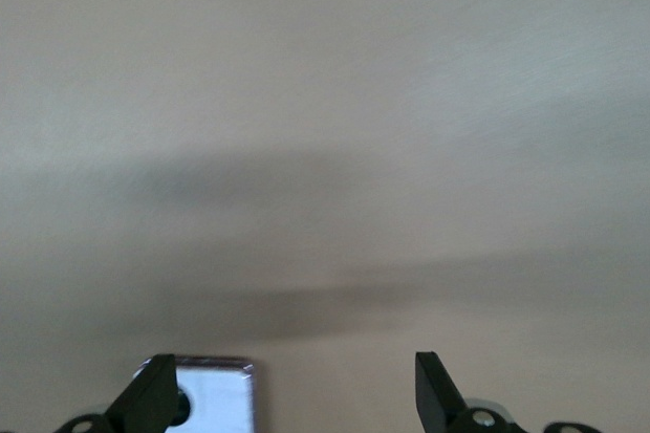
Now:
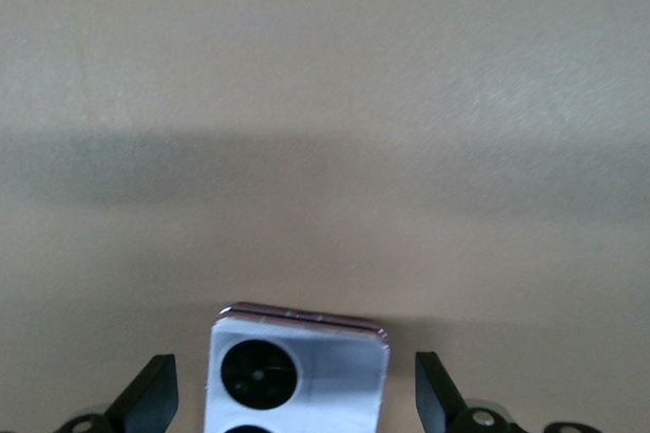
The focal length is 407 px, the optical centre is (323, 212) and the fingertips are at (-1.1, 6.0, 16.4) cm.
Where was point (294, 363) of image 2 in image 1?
[189, 392]
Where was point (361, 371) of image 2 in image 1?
[233, 394]
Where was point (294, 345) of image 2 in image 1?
[187, 381]
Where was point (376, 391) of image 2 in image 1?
[245, 407]
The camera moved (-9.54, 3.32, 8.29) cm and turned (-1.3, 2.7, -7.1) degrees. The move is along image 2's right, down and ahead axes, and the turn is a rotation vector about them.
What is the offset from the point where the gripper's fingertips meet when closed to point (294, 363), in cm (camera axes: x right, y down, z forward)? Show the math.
In image 1: (189, 392)
Lens distortion: small
Without the rotation = (189, 392) rotated by (1.3, -2.7, 7.1) degrees = (148, 365)
Shift in x = 148 - 294 = -146 px
Pixels from centre = 148 - 323 = -175 px
Depth = (focal length * move right - pixels from centre * move ahead) / shift = (407 * (-9.54) - (-175) * 8.29) / (-146) = (-3882.78 - (-1450.75)) / (-146) = -2432.03 / (-146) = 16.7 cm
Right of the camera = (x - centre x) * depth / focal length = (294 - 323) * 16.7 / 407 = -1.2 cm
Down from the camera = (y - centre y) * depth / focal length = (363 - 212) * 16.7 / 407 = 6.2 cm
From the fingertips = (right, down, depth) - fingertips = (-1.2, 6.2, 16.7) - (-1.1, 6.0, 16.4) = (-0.1, 0.2, 0.3) cm
Between the fingers? yes
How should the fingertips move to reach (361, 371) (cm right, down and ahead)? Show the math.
In image 1: (233, 394)
Lens distortion: small
Without the rotation = (233, 394) rotated by (1.3, -2.7, 7.1) degrees = (192, 372)
Shift in x = 192 - 361 = -169 px
Pixels from centre = 192 - 323 = -131 px
Depth = (focal length * move right - pixels from centre * move ahead) / shift = (407 * (-9.54) - (-131) * 8.29) / (-169) = (-3882.78 - (-1085.99)) / (-169) = -2796.79 / (-169) = 16.5 cm
Right of the camera = (x - centre x) * depth / focal length = (361 - 323) * 16.5 / 407 = 1.5 cm
Down from the camera = (y - centre y) * depth / focal length = (371 - 212) * 16.5 / 407 = 6.4 cm
From the fingertips = (right, down, depth) - fingertips = (1.5, 6.4, 16.5) - (-1.1, 6.0, 16.4) = (2.6, 0.4, 0.1) cm
Between the fingers? maybe
